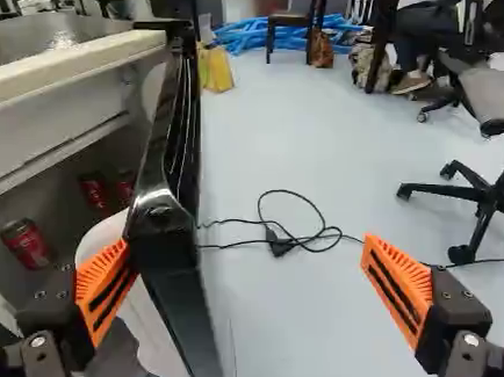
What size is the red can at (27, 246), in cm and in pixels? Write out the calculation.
True size ~ 11.1 cm
Opposite edges: (12, 222), (42, 268)
Size in pixels = sqrt((42 - 12)**2 + (268 - 222)**2) = 55 px
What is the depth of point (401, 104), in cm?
219.4
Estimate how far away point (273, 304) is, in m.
0.923
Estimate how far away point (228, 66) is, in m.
2.348
